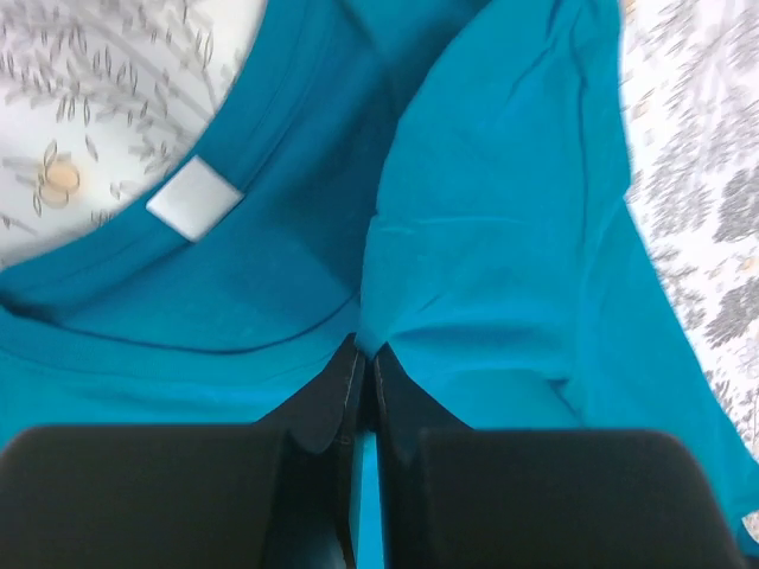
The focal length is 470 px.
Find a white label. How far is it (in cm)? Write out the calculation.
Location: (196, 198)
Endpoints: (170, 225), (218, 176)
Size in pixels = sqrt((218 - 170)**2 + (225 - 176)**2) = 69 px
Real size ~ 2.6 cm
Distance from the camera = focal length * real size / size in pixels = 470 * 2.6 / 69 = 17.7 cm
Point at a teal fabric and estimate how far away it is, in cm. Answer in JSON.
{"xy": [515, 296], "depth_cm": 24.1}
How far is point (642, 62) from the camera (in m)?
0.204
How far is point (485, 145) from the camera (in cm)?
20.0
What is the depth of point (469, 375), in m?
0.263
